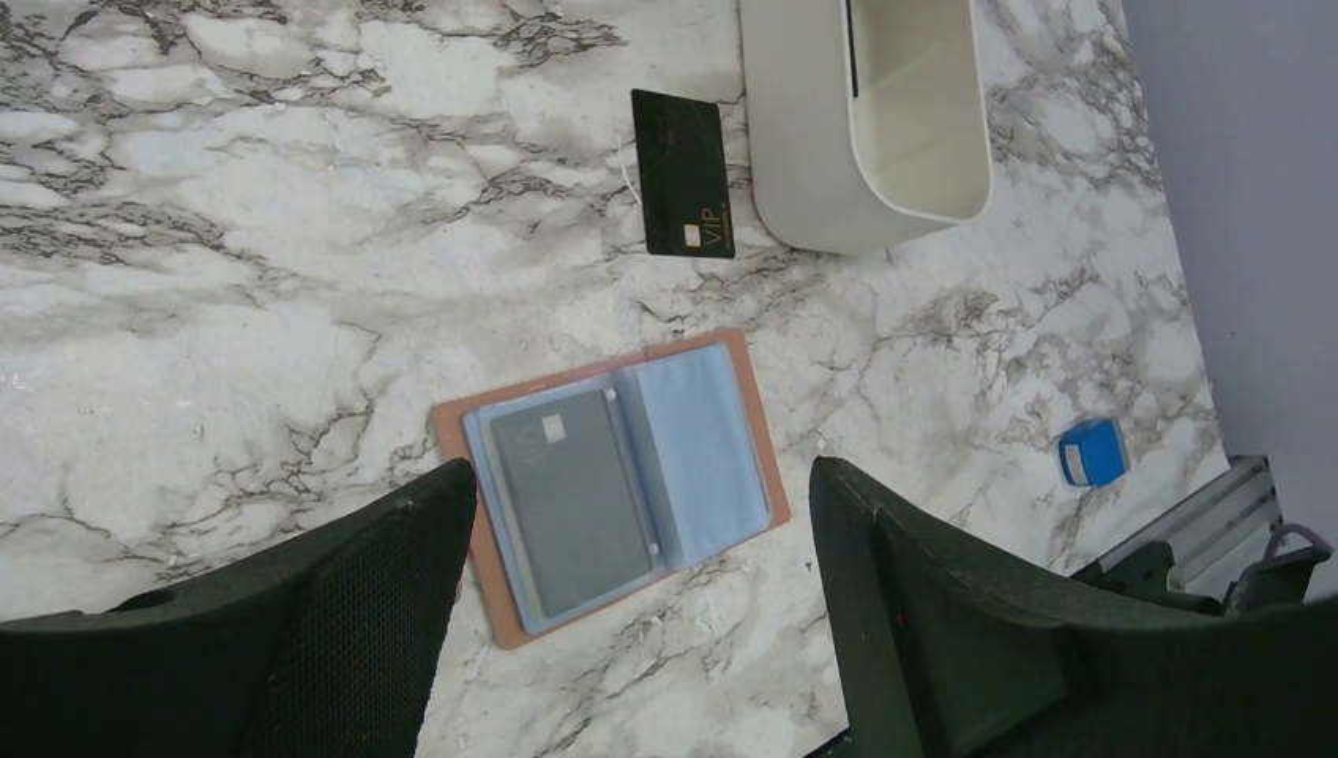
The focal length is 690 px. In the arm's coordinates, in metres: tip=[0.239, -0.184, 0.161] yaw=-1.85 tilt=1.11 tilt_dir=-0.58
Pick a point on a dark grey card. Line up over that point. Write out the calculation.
Dark grey card: pixel (573, 501)
Spot straight below the gripper: (463, 483)
Offset right in the image ≈ 0.044 m
Offset up in the image ≈ -0.008 m
Image right, in the arm's axes = (cos(yaw), sin(yaw)) = (cos(-1.85), sin(-1.85)) = (-0.276, -0.961)
Image up, in the arm's axes = (-sin(yaw), cos(yaw)) = (0.961, -0.276)
Move = offset right × image right + offset up × image up = 0.044 × (-0.276, -0.961) + (-0.008) × (0.961, -0.276) = (-0.020, -0.040) m
Target = tip + move = (0.239, -0.184) + (-0.020, -0.040) = (0.219, -0.224) m
Distance to move = √((-0.020)² + (-0.040)²) = 0.045 m
Lined up before the move (within 0.02 m)? 0.045 ≥ 0.02, so no
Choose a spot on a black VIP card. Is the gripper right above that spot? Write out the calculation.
Black VIP card: pixel (680, 141)
Spot straight below the gripper: (463, 483)
Offset right in the image ≈ 0.102 m
Offset up in the image ≈ 0.175 m
Image right, in the arm's axes = (cos(yaw), sin(yaw)) = (cos(-1.85), sin(-1.85)) = (-0.276, -0.961)
Image up, in the arm's axes = (-sin(yaw), cos(yaw)) = (0.961, -0.276)
Move = offset right × image right + offset up × image up = 0.102 × (-0.276, -0.961) + 0.175 × (0.961, -0.276) = (0.140, -0.146) m
Target = tip + move = (0.239, -0.184) + (0.140, -0.146) = (0.379, -0.330) m
Distance to move = √(0.140² + (-0.146)²) = 0.202 m
Lined up (within 0.02 m)? 0.202 ≥ 0.02, so no
